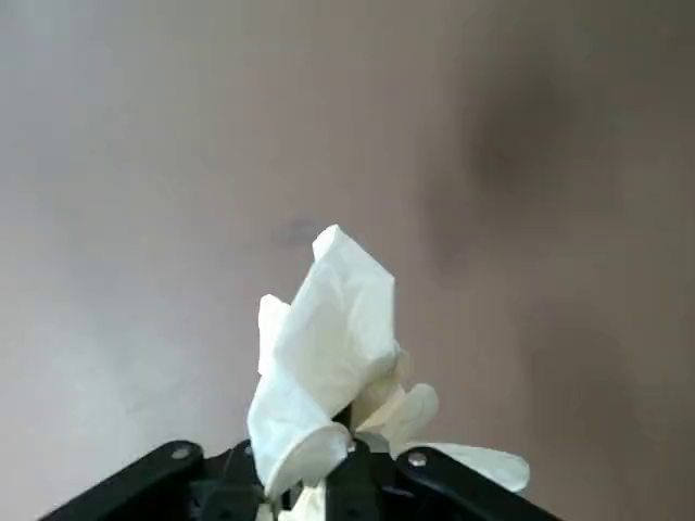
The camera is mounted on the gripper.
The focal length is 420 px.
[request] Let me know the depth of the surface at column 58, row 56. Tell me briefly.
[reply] It's 0.293 meters away.
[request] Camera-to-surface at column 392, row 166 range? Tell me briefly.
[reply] The surface at column 392, row 166 sits about 0.307 meters away.
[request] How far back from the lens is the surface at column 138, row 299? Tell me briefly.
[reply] 0.327 meters from the camera.
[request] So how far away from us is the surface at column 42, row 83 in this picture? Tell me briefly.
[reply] It's about 0.297 meters away.
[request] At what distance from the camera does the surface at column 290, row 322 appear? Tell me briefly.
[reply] 0.122 meters or so.
